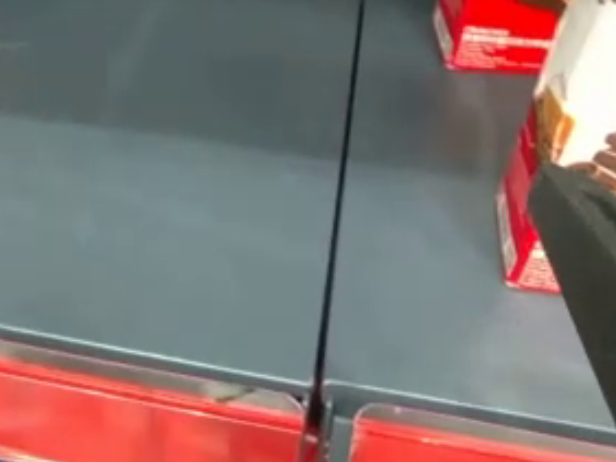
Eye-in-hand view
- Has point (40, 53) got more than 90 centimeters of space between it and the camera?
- No.
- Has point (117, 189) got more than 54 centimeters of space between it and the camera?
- No.
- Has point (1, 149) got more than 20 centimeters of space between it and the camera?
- Yes.
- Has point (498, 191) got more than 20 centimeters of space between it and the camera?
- Yes.
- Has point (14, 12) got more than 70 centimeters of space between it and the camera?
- No.
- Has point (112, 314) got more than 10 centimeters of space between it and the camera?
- Yes.
